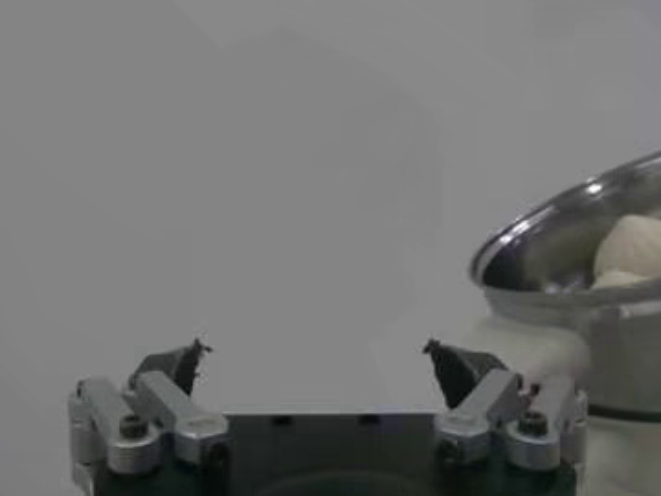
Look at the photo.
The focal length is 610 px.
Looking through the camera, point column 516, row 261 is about 0.466 m away.
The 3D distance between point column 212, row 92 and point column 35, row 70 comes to 0.171 m.
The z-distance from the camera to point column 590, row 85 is 0.685 m.
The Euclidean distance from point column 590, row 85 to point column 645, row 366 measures 0.473 m.
